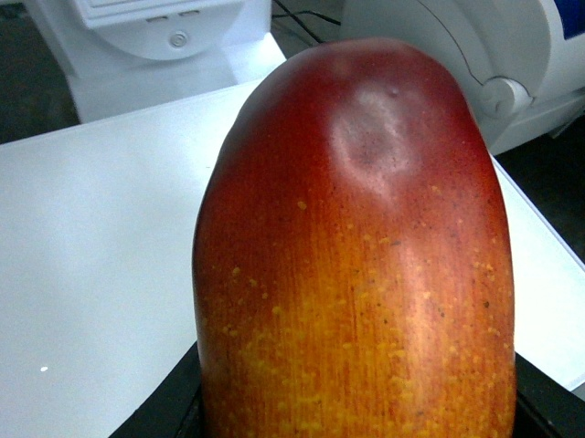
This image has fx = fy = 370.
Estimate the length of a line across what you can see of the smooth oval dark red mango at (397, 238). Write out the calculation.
True size ≈ 5.9 cm
Endpoints: (195, 238), (509, 238)
Apparent size = 509 - 195 = 314 px
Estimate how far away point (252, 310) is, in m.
0.060
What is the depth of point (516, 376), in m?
0.070
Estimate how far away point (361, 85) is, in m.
0.069
